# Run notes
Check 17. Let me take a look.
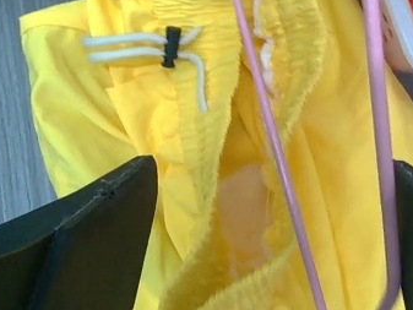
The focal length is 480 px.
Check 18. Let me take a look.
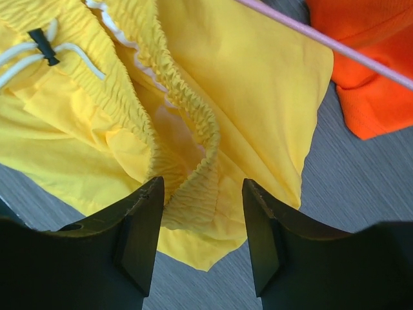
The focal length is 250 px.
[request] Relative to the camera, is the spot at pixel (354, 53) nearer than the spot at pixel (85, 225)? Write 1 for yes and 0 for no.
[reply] 0
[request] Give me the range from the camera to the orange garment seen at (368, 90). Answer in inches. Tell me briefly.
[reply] Close to 9.4 in.
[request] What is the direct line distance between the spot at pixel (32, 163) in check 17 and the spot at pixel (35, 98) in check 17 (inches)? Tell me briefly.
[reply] Approximately 2.0 in.
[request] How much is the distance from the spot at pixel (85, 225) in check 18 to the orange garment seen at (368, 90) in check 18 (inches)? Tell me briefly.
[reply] ~10.4 in
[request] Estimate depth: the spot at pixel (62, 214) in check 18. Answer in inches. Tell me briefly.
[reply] Estimated at 9.0 in.
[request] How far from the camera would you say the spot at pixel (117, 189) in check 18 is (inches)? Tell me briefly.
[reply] I'd estimate 8.3 in.
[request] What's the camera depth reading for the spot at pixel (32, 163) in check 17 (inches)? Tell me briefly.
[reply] 12.5 in from the camera.
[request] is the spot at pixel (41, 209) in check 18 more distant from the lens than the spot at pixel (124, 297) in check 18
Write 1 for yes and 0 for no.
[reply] 1
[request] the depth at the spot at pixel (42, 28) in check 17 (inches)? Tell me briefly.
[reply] I'd say 11.3 in.
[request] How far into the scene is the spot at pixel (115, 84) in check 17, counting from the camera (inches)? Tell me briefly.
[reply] Roughly 11.5 in from the viewpoint.
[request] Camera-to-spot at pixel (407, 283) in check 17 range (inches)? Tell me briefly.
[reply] 4.8 in from the camera.
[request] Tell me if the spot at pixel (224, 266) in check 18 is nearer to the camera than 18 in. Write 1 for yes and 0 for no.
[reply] 1
